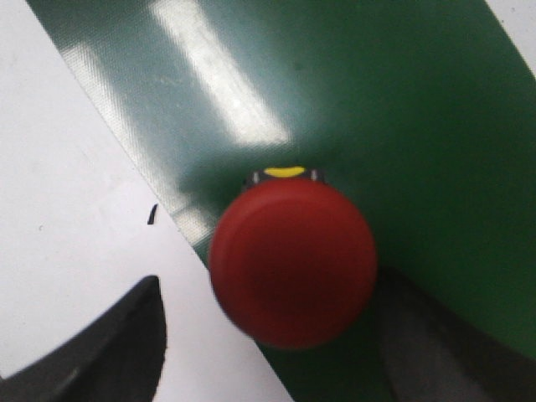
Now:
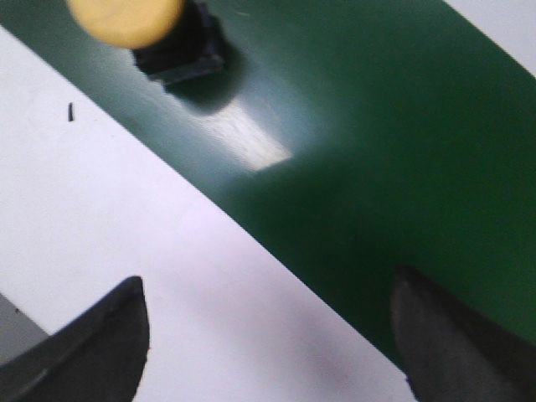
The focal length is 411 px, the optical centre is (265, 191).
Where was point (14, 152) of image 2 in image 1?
[72, 242]
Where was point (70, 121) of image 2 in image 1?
[150, 223]
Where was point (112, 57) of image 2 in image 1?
hidden
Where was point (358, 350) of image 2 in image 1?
out of view
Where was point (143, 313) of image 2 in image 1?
on the gripper
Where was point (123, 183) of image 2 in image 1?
[188, 310]
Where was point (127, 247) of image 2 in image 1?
[172, 381]
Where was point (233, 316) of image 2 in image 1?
out of view
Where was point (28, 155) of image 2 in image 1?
[88, 249]
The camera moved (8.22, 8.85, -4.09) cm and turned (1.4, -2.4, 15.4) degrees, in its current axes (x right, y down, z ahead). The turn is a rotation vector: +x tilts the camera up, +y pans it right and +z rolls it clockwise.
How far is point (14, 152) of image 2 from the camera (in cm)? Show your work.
In image 1: (72, 242)
Lens distortion: small
With the camera's turn undone = (72, 242) rotated by (-1.4, 2.4, -15.4) degrees = (113, 298)
Shift in y = 298 − 152 = 146 px
Pixels from centre = 298 − 191 = 107 px
Depth = (focal length × move down − pixels from centre × move ahead) / shift = (411 × 8.85 − 107 × (-4.09)) / 146 = (3637.35 − (-437.63)) / 146 = 4074.98 / 146 = 27.9 cm
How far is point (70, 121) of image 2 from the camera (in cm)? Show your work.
In image 1: (150, 223)
Lens distortion: small
With the camera's turn undone = (150, 223) rotated by (-1.4, 2.4, -15.4) degrees = (182, 260)
Shift in y = 260 − 121 = 139 px
Pixels from centre = 260 − 191 = 69 px
Depth = (focal length × move down − pixels from centre × move ahead) / shift = (411 × 8.85 − 69 × (-4.09)) / 139 = (3637.35 − (-282.21)) / 139 = 3919.56 / 139 = 28.2 cm
